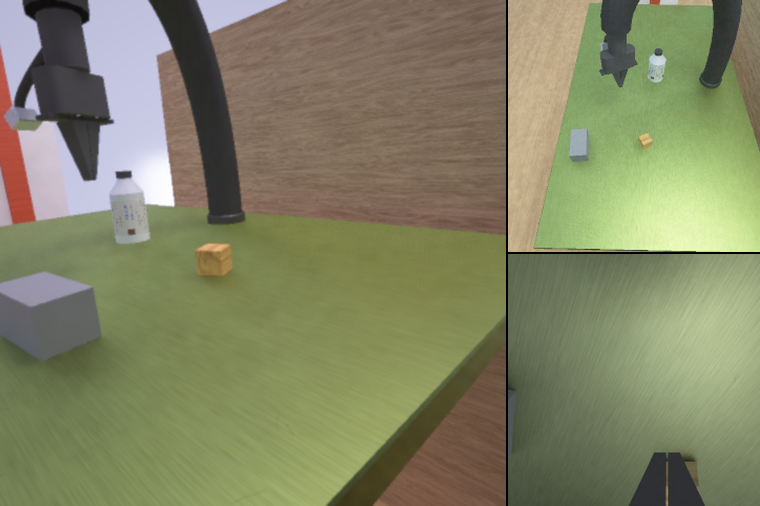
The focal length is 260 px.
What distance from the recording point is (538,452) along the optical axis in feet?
1.055

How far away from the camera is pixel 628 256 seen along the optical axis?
0.193m

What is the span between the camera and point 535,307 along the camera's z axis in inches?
8.86

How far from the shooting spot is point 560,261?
202 millimetres

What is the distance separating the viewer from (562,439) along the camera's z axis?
0.306 m

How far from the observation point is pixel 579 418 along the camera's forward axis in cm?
28.6

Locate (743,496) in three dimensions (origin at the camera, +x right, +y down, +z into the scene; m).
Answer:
(0.143, 0.151, 0.327)

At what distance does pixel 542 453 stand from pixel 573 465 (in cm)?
3.8

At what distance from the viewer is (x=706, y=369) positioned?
23.5 centimetres

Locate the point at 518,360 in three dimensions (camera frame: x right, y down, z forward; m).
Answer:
(-0.104, -0.018, 0.255)

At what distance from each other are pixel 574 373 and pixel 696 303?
0.128 meters

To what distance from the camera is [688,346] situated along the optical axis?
0.225 m

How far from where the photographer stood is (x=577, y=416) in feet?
0.931

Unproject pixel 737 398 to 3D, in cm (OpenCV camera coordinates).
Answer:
(10.1, 1.8, 24.7)

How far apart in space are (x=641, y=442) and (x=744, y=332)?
0.530 ft
